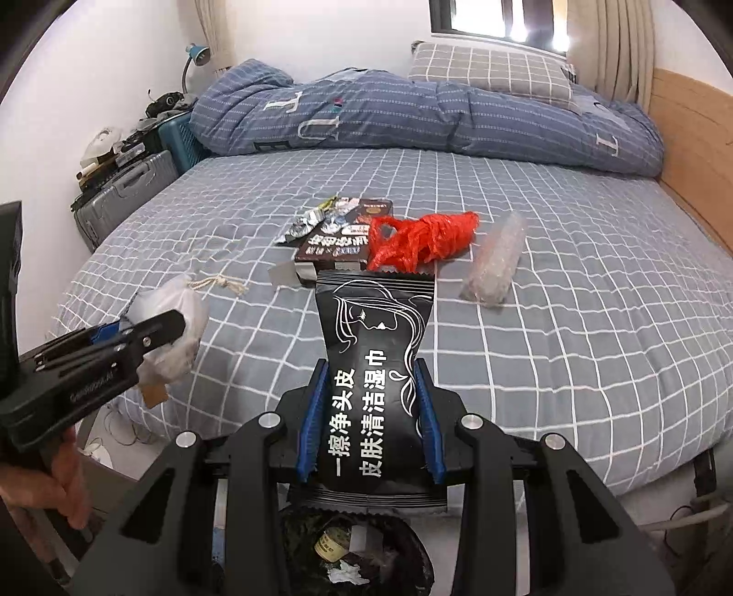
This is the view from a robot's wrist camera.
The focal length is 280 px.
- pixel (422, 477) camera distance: 8.4 centimetres
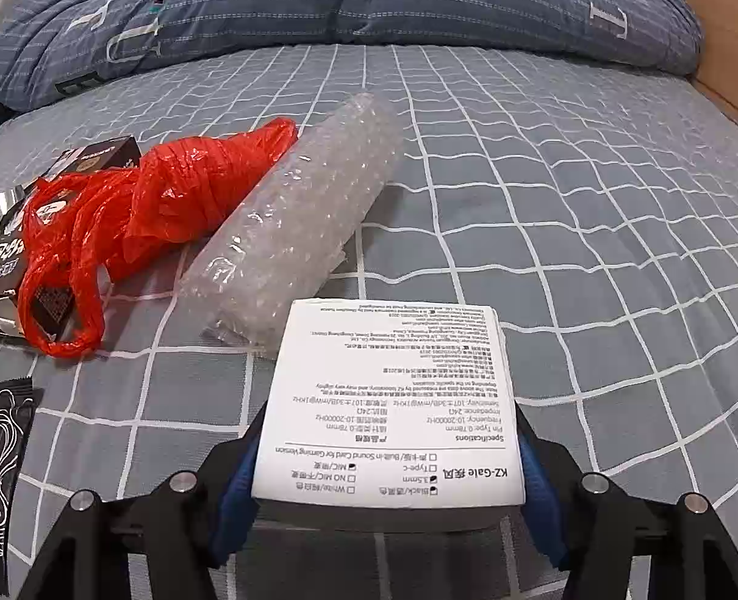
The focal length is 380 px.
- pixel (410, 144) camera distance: 27.2 centimetres
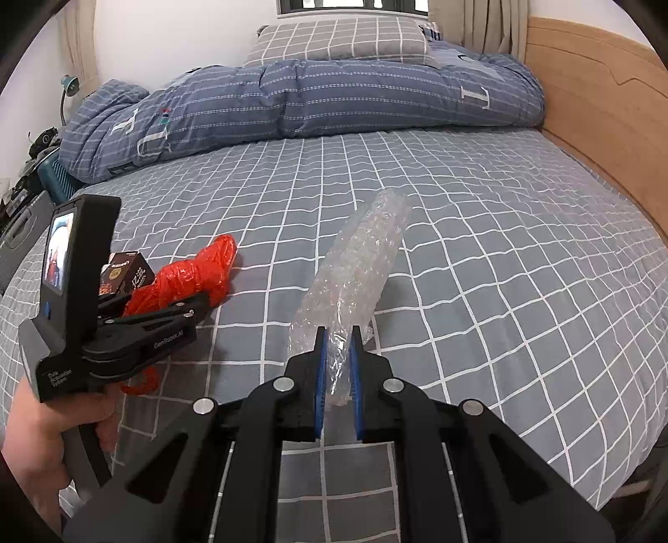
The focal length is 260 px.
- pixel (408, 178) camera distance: 41.2 centimetres
